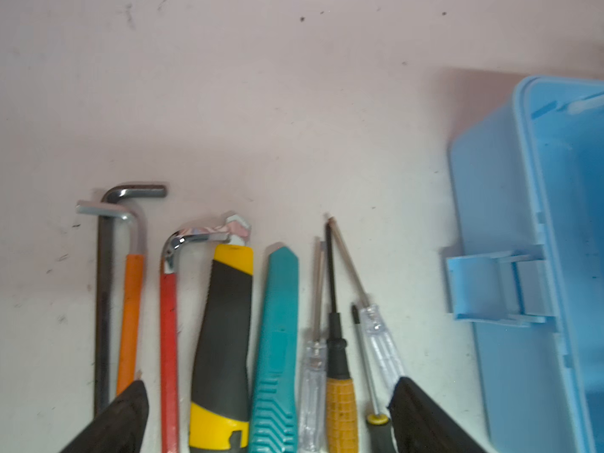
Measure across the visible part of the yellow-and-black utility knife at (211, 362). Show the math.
Physical size ≈ 3.5 cm
Opposite edges: (193, 362), (246, 364)
Apparent size = √((246 - 193)² + (364 - 362)²) = 53 px
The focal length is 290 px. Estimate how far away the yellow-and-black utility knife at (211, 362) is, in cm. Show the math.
Distance from the camera = focal length · physical size / apparent size = 290 · 3.5 / 53 = 19.2 cm
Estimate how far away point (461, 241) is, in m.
0.249
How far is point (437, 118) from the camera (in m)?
0.265
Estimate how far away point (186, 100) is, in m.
0.231
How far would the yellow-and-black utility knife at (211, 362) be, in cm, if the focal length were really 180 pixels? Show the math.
Distance from the camera = focal length · physical size / apparent size = 180 · 3.5 / 53 = 11.9 cm
